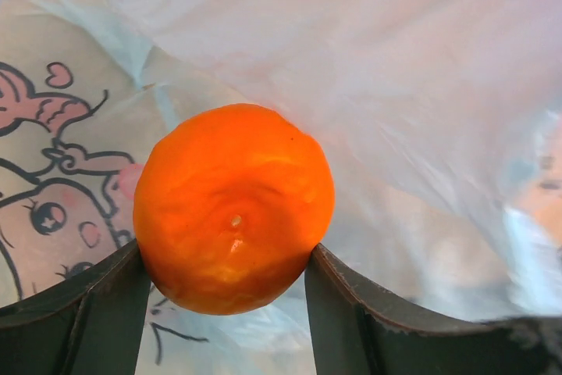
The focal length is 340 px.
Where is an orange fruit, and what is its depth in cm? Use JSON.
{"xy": [233, 195], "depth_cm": 10.7}
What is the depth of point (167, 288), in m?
0.117
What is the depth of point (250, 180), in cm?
10.5
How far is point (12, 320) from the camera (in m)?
0.063
